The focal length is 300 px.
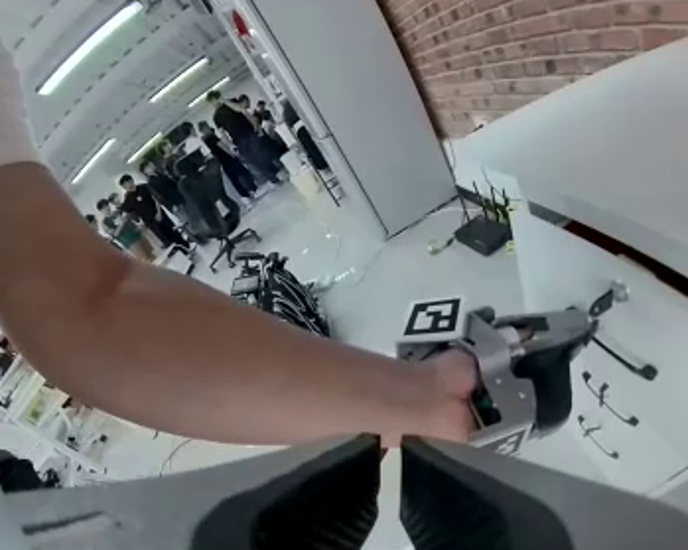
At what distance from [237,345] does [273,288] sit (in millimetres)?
1059

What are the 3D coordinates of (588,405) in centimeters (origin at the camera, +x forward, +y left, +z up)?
(39.7, -43.5, -23.5)

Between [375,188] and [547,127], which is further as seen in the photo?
[375,188]

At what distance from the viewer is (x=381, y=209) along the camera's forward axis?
164.9 centimetres

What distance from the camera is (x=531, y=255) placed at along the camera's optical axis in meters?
0.302

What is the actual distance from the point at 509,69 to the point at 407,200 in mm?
906

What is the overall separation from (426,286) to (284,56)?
124.7 cm

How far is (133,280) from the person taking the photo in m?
0.192

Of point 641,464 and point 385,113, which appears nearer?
point 641,464

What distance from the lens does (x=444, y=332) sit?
255 mm

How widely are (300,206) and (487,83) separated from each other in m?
2.527

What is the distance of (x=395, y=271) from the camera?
1508mm

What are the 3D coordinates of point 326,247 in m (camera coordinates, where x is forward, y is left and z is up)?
(2.167, 0.131, 0.201)

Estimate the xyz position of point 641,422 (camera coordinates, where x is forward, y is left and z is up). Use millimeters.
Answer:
(254, -398, -201)

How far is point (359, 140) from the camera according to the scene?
4.761 ft

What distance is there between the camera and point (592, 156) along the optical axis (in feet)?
0.581

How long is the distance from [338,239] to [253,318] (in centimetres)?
196.5

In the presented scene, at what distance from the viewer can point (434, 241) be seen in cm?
149.8

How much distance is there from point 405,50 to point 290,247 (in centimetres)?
169.6

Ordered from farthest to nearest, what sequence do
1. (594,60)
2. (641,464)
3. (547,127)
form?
1. (594,60)
2. (641,464)
3. (547,127)

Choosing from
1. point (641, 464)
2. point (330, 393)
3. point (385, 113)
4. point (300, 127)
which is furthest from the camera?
point (300, 127)

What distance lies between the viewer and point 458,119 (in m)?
1.313
